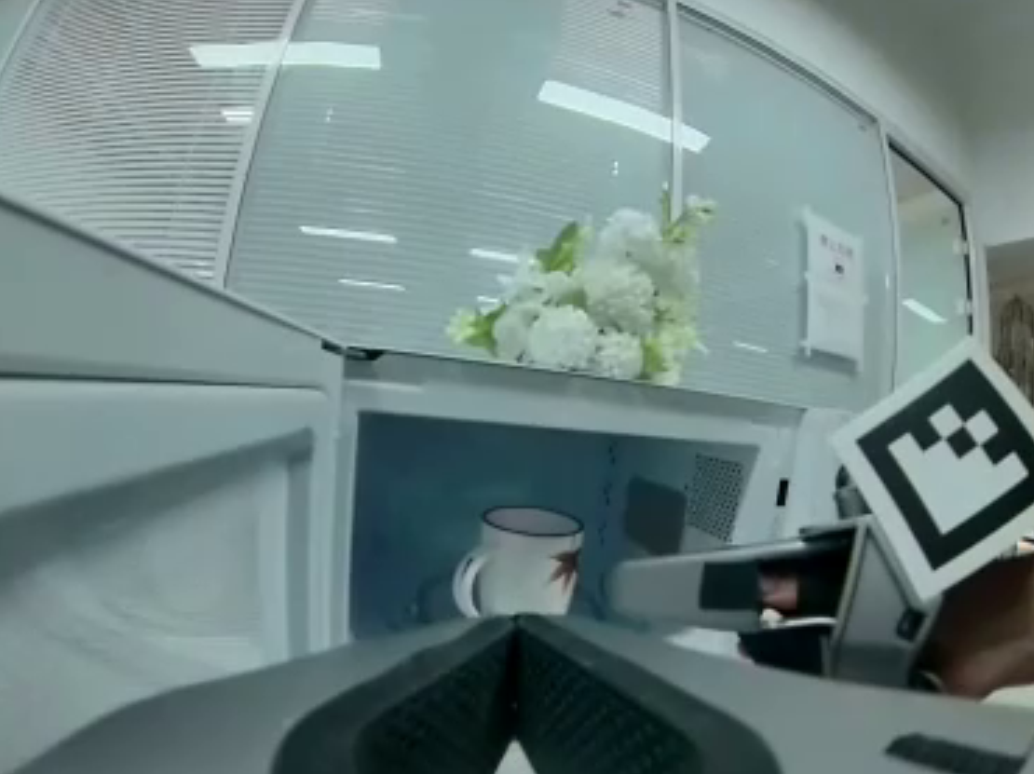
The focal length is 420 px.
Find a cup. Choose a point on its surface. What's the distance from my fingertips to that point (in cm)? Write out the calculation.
Where the fingertips would meet: at (536, 608), depth ≈ 11.0 cm
Cup: at (526, 563), depth ≈ 27.7 cm
Ahead = object depth - fingertip depth = 27.7 - 11.0 = 16.7 cm
Right of the fingertips ≈ 0.5 cm
Down from the fingertips ≈ 4.8 cm
Distance = sqrt(ahead^2 + right^2 + down^2) = sqrt(16.7^2 + 0.5^2 + 4.8^2) = 17.4 cm
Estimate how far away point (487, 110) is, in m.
0.917
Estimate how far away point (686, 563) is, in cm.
15.5
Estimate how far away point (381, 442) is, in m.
0.475
